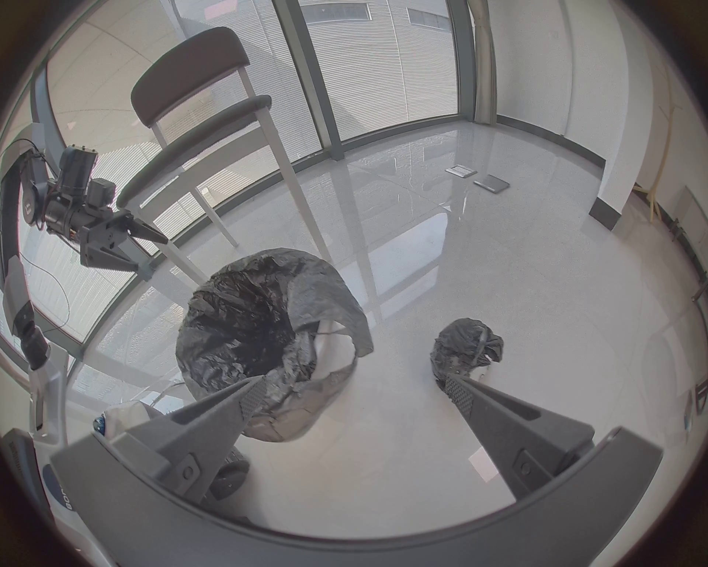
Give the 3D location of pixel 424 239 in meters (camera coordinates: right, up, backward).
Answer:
(0.210, 0.132, -0.542)

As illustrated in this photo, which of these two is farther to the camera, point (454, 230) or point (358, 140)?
point (358, 140)

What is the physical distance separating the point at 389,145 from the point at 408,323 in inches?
48.07

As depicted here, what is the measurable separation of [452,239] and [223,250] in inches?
37.18

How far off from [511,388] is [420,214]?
563mm

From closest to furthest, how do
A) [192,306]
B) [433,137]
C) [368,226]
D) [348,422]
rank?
[192,306], [348,422], [368,226], [433,137]

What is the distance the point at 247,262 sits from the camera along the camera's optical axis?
27.4 centimetres

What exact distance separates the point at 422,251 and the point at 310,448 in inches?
21.50

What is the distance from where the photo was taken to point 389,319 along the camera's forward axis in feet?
1.394

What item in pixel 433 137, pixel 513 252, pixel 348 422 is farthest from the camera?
pixel 433 137

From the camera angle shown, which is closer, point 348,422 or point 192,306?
point 192,306

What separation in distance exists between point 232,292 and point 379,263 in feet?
1.227

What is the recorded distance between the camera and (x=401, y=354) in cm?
37.3

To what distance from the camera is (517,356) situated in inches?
11.92

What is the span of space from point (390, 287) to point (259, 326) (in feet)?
1.029

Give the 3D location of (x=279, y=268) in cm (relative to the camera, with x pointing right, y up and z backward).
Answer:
(-10.6, 2.1, -26.0)

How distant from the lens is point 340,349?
17.9 centimetres

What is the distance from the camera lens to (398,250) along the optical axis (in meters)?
0.539

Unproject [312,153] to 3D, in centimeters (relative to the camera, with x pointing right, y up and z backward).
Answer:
(-28.0, 87.2, -110.9)

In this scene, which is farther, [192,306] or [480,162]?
[480,162]

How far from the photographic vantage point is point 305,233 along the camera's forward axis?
69.1 centimetres

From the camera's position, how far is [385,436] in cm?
28.8

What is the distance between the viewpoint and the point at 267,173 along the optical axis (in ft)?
3.489
